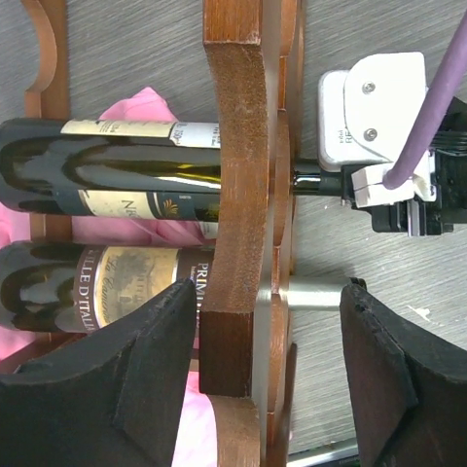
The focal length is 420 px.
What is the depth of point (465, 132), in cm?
21.5
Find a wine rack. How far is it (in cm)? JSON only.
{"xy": [254, 48], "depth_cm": 10.7}
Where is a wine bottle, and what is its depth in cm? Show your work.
Position in the image: (77, 167)
Edges: (101, 215), (106, 120)
Size in pixels = sqrt((106 - 101)^2 + (215 - 120)^2) = 95 px
Physical size: about 6.9 cm
Depth = focal length * physical size / size in pixels = 420 * 6.9 / 95 = 30.5 cm
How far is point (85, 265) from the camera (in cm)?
31.5
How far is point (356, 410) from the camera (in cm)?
11.3
